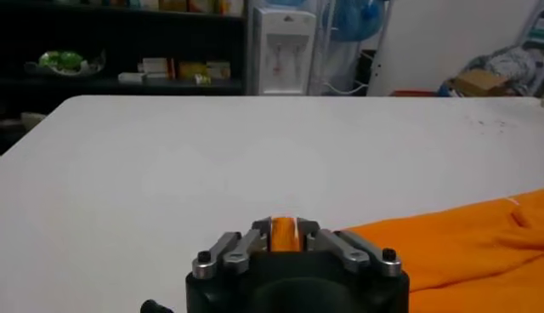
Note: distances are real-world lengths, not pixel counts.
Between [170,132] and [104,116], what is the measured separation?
0.439 feet

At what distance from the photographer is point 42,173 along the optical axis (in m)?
0.35

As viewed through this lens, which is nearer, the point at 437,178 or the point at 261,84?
the point at 437,178

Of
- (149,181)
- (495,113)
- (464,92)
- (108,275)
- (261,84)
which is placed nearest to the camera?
(108,275)

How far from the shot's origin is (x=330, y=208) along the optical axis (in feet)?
1.11

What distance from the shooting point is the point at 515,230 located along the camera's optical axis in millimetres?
315

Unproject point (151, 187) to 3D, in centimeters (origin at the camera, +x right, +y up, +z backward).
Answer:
(-15.4, -3.5, -34.8)

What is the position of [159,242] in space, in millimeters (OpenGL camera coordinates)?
(-116, -84, -279)

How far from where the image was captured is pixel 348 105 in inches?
24.70

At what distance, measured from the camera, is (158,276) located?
0.25m

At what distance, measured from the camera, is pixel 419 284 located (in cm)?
26.3

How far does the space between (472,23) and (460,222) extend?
2352 mm

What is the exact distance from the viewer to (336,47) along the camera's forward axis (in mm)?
1953

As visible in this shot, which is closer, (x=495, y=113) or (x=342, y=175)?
(x=342, y=175)

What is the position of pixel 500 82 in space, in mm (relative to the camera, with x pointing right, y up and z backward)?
(1624, 553, -1988)

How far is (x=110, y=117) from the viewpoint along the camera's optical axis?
49.3cm

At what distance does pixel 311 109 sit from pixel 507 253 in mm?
403

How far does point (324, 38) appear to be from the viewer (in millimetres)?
1651

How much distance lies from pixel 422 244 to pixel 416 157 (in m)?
0.20

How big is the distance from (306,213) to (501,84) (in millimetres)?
2370

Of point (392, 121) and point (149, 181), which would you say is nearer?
point (149, 181)

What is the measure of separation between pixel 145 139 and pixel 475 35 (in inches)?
99.61

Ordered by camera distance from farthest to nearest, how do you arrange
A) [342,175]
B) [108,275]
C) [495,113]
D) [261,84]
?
[261,84]
[495,113]
[342,175]
[108,275]
